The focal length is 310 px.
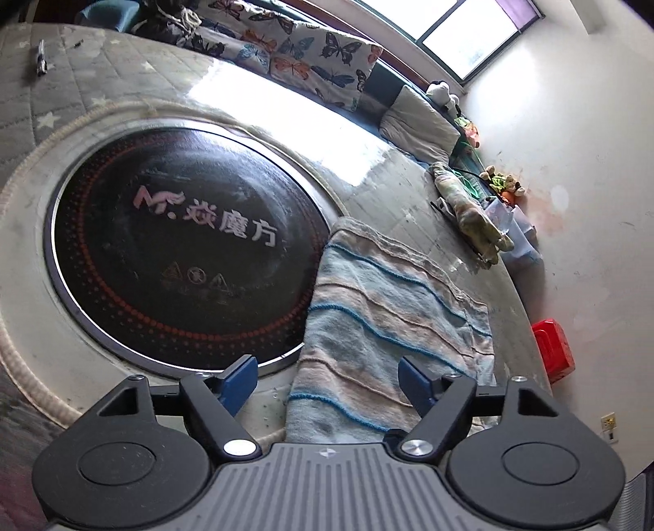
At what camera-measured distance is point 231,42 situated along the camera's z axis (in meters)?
1.101

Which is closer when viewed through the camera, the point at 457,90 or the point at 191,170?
the point at 191,170

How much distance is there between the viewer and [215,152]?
24.5 cm

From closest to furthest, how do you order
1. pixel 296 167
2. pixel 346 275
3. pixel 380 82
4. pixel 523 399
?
pixel 523 399
pixel 346 275
pixel 296 167
pixel 380 82

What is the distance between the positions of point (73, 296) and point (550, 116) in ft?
8.703

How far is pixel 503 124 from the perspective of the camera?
194.7 cm

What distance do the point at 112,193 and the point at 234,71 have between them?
1.072ft

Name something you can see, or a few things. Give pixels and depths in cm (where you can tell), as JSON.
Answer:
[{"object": "striped garment", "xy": [388, 322], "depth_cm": 20.9}, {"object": "glossy black round heater plate", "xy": [184, 261], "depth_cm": 17.7}, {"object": "quilted star-print table cover", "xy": [61, 93]}]

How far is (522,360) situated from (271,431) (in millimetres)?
435

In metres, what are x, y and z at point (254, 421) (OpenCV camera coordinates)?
(-0.039, 0.071, 0.145)

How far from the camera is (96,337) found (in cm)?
12.0

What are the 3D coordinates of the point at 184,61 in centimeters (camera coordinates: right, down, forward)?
(-20.2, -31.8, 30.2)

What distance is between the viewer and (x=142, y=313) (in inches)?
5.68

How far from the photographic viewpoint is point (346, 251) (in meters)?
0.229

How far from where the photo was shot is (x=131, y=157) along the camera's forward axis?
18.6 cm

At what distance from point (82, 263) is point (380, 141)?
1.742 feet

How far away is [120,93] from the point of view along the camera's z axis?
0.670 ft

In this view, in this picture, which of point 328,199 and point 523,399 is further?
point 328,199
